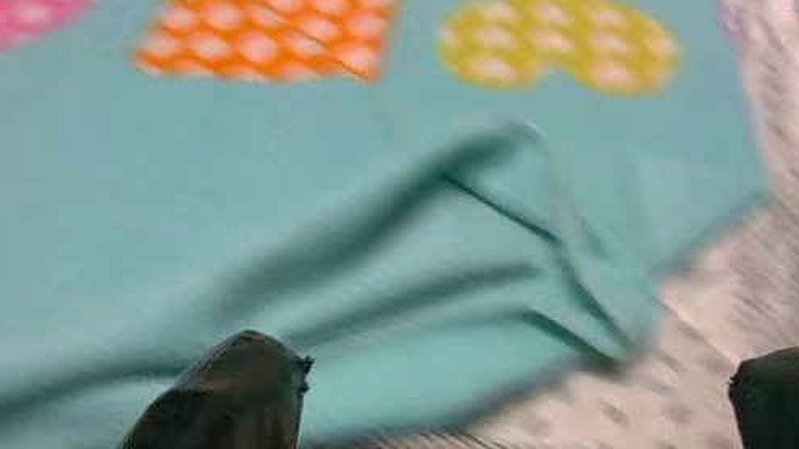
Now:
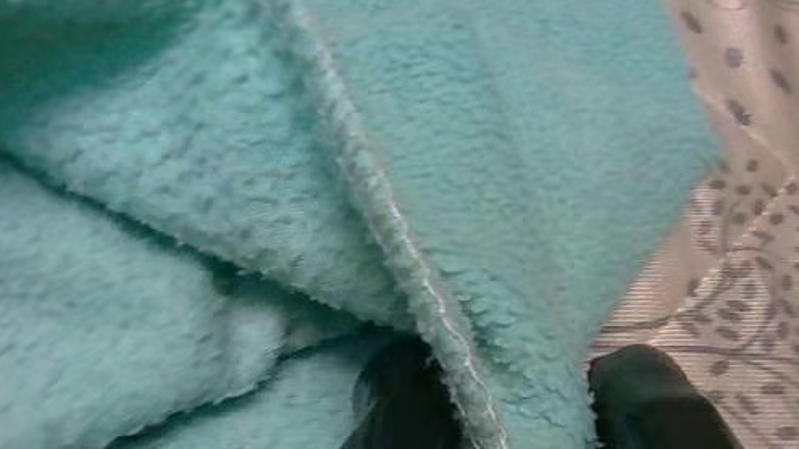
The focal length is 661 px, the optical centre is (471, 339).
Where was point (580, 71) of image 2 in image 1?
[711, 167]
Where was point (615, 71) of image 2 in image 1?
[732, 165]
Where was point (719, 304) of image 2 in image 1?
[767, 265]
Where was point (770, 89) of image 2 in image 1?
out of view
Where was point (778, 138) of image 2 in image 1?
out of view
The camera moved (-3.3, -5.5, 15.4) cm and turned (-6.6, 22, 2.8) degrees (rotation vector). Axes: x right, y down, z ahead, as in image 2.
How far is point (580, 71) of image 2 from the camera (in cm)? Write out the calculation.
Same point in image 1: (711, 167)
Lens distortion: small
Corrected for the turn = (711, 167) rotated by (6.6, -22, -2.8) degrees = (441, 90)
Shift in x = 441 - 580 = -139 px
Pixels from centre = 441 - 471 = -30 px
Depth = (focal length * move right - pixels from centre * move ahead) / shift = (661 * (-3.3) - (-30) * 15.4) / (-139) = (-2181.3 - (-462)) / (-139) = -1719.3 / (-139) = 12.4 cm
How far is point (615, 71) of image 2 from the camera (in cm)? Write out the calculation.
Same point in image 1: (732, 165)
Lens distortion: small
Corrected for the turn = (732, 165) rotated by (6.6, -22, -2.8) degrees = (460, 89)
Shift in x = 460 - 615 = -155 px
Pixels from centre = 460 - 471 = -11 px
Depth = (focal length * move right - pixels from centre * move ahead) / shift = (661 * (-3.3) - (-11) * 15.4) / (-155) = (-2181.3 - (-169.4)) / (-155) = -2011.9 / (-155) = 13.0 cm
